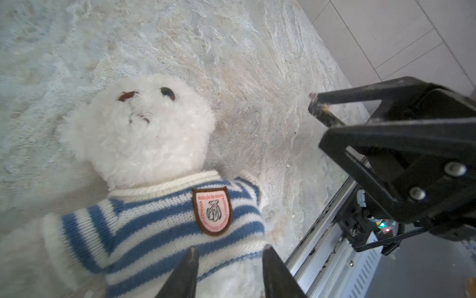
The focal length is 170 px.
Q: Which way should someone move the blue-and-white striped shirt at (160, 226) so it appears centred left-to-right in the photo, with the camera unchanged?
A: right
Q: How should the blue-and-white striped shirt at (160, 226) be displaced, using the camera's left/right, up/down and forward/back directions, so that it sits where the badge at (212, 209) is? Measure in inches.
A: 1.4 in to the right / 0.3 in up / 0.4 in forward
